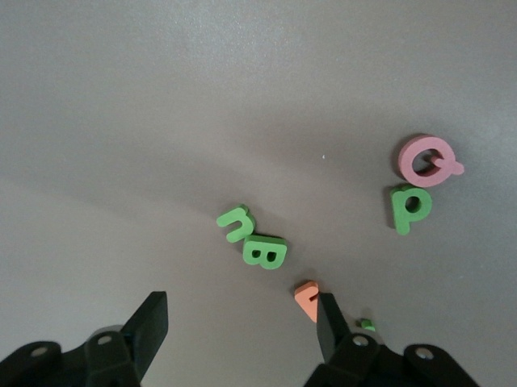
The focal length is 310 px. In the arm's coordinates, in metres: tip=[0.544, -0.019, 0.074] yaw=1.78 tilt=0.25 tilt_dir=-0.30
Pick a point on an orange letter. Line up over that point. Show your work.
Orange letter: pixel (306, 297)
Spot straight below the gripper: (258, 252)
Gap right in the image ≈ 0.036 m
Gap up in the image ≈ -0.041 m
Image right, in the arm's axes = (cos(yaw), sin(yaw)) = (cos(1.78), sin(1.78)) = (-0.208, 0.978)
Image up, in the arm's axes = (-sin(yaw), cos(yaw)) = (-0.978, -0.208)
Move = gap right * image right + gap up * image up = 0.036 * (-0.208, 0.978) + (-0.041) * (-0.978, -0.208) = (0.033, 0.044) m
New position = tip + move = (0.544, -0.019) + (0.033, 0.044) = (0.577, 0.025) m
Distance to move = sqrt(0.033^2 + 0.044^2) = 0.055 m
Lined up before the move (within 0.02 m)? 0.055 >= 0.02, so no
